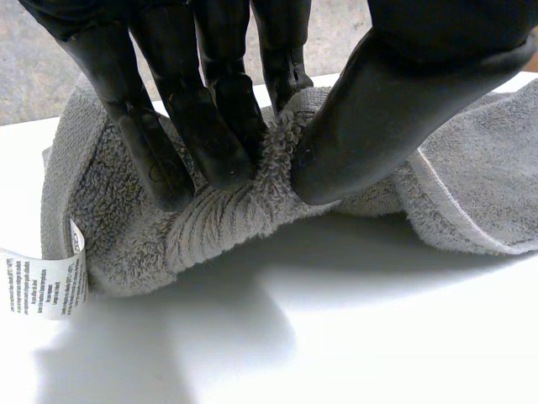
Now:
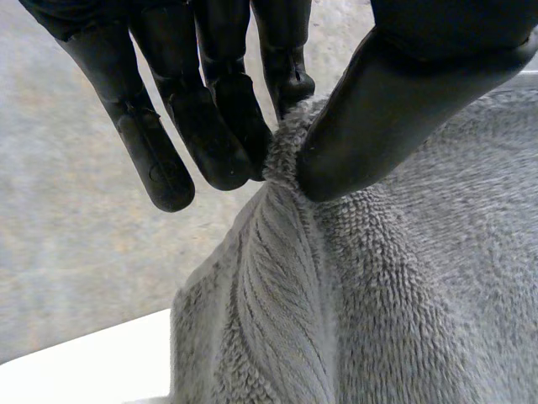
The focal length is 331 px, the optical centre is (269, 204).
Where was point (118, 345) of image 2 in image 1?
[11, 135]
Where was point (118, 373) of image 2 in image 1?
[5, 150]
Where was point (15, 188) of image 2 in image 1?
out of view
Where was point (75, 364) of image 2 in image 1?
out of view
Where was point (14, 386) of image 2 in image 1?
out of view
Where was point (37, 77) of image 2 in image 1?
out of view
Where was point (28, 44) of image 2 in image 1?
out of view
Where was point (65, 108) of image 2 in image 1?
out of view
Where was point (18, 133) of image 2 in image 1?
out of view
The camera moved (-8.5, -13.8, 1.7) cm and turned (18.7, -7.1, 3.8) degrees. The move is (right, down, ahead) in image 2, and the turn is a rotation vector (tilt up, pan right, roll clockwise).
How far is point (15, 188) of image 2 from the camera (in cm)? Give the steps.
Same point in image 1: out of view, so can't triangulate
Depth ~ 52.3 cm
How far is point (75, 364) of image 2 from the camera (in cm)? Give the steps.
Same point in image 1: out of view, so can't triangulate
Depth ~ 49.8 cm
